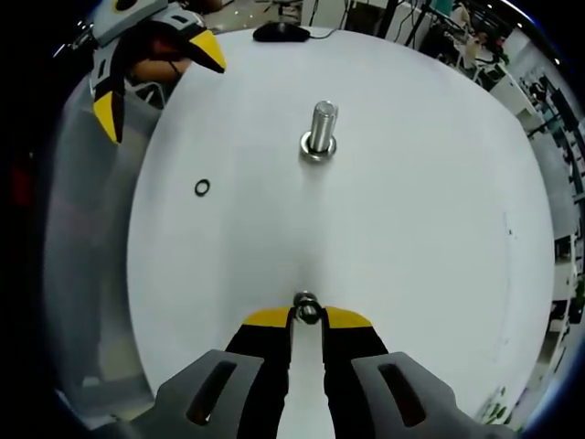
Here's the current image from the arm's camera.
* **depth at the spot at [365, 200] (m):** 0.182
* **the spot at [184, 120] camera range (m):** 0.197
* **the spot at [270, 146] depth estimate (m):** 0.190
* **measured distance the spot at [388, 190] to the spot at [184, 120] (m):** 0.266
* **measured depth of the spot at [332, 179] (m):** 0.185
* **depth at the spot at [388, 190] (m):** 0.185
